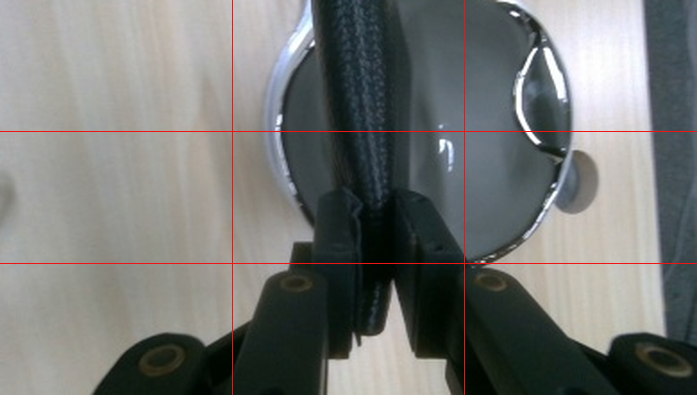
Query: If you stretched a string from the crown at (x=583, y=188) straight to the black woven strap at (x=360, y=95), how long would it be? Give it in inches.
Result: 11.3
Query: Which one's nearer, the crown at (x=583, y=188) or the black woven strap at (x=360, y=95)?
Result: black woven strap
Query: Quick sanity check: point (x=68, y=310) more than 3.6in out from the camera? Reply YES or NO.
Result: YES
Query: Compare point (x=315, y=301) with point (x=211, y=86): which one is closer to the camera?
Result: point (x=315, y=301)
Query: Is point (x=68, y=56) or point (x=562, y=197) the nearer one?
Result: point (x=68, y=56)
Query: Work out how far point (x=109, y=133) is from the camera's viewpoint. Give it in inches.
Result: 8.3
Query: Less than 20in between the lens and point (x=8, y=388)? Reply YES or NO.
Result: YES
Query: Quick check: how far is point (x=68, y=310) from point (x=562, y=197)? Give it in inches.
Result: 13.5
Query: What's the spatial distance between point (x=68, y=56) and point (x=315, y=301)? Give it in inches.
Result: 8.6
